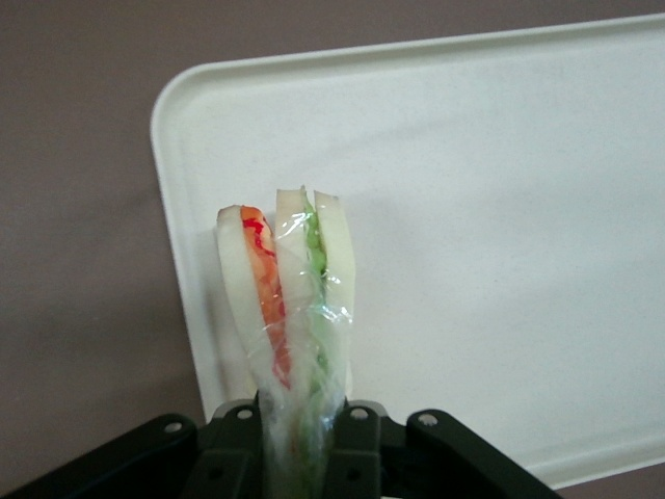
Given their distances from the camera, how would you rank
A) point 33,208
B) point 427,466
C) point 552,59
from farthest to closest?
1. point 552,59
2. point 33,208
3. point 427,466

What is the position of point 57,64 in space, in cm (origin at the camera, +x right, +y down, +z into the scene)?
(-14.3, -9.8, 20.7)

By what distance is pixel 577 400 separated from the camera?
251mm

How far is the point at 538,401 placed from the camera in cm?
24.8

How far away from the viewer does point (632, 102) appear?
0.805 feet

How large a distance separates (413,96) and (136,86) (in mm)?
150

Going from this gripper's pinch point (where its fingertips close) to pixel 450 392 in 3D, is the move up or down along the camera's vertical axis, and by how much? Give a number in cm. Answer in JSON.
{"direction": "down", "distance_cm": 3.0}

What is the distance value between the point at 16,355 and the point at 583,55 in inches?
14.26

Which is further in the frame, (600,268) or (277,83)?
(600,268)

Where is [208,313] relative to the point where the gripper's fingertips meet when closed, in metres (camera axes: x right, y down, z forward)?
(-0.057, -0.020, 0.057)

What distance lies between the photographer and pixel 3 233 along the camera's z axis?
20.8cm

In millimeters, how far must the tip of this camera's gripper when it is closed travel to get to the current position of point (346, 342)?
37

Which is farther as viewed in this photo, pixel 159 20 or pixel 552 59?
pixel 552 59

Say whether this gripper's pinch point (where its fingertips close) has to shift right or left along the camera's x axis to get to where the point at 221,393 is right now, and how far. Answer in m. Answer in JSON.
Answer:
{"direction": "left", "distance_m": 0.051}

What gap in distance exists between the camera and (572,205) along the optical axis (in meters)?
0.244

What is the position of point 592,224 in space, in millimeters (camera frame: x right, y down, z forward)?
(158, -19, 246)

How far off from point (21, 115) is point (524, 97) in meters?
0.275

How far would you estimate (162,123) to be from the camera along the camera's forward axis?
210 millimetres

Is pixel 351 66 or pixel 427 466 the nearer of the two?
pixel 427 466

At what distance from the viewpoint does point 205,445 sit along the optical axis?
104mm

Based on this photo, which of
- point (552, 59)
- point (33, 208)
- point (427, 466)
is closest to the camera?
point (427, 466)

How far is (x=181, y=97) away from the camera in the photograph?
21.2 cm

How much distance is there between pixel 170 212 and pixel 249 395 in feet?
0.365

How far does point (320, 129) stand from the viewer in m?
0.222

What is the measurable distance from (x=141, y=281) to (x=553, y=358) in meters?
0.246

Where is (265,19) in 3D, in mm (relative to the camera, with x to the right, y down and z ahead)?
(-38, -128, 218)

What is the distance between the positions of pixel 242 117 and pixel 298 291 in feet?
0.400
